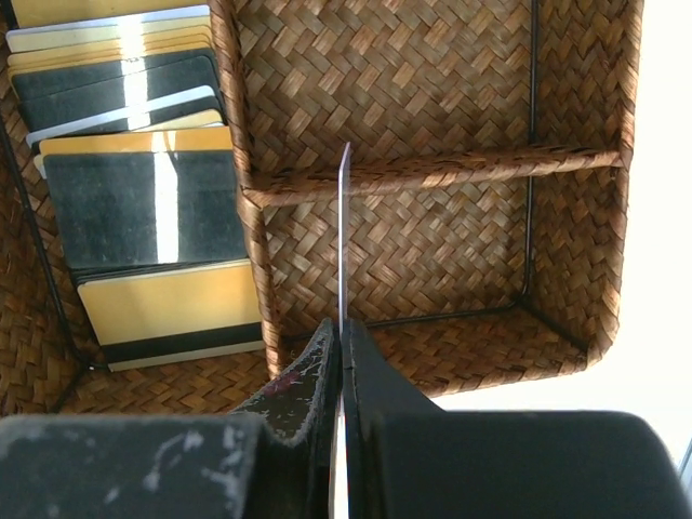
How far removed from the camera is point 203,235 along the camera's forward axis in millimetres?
230

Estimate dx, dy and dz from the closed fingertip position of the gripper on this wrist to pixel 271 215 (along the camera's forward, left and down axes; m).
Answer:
(0.096, 0.038, -0.044)

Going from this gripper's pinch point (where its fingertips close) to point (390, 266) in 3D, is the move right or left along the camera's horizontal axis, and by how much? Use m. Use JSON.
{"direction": "right", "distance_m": 0.026}

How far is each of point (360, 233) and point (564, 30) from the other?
0.139 m

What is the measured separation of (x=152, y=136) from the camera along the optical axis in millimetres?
214

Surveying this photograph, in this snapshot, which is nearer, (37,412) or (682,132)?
(37,412)

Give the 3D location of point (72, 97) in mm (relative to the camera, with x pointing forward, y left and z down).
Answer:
(207, 120, -71)

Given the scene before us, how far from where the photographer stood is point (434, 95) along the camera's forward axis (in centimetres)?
24.2

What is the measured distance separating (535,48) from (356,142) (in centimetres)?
10.6

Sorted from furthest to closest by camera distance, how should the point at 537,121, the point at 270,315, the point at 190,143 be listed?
the point at 537,121, the point at 190,143, the point at 270,315

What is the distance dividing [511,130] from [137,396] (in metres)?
0.234

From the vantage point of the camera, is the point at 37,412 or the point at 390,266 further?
the point at 390,266

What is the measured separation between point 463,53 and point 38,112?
7.94 inches

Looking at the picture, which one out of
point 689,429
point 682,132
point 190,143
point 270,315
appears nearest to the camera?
point 270,315

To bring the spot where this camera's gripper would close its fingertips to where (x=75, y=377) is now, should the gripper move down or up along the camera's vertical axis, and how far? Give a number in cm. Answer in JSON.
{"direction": "down", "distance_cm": 3.7}

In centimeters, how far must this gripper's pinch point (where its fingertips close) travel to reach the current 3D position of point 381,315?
12.7

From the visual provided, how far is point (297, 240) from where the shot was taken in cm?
25.2

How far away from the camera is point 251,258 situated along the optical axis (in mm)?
173

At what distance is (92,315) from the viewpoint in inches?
9.12

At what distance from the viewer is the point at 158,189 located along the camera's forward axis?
22.0 cm

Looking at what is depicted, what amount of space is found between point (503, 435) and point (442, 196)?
23.4 centimetres

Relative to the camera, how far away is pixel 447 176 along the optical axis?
0.173 meters

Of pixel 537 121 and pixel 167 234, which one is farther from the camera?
pixel 537 121

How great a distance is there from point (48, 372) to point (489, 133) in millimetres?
246

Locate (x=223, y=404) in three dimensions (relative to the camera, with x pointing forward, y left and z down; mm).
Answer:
(210, 55, 65)

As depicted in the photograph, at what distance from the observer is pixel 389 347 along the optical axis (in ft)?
0.820

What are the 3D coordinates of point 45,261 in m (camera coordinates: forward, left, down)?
(0.223, 0.142, 0.001)
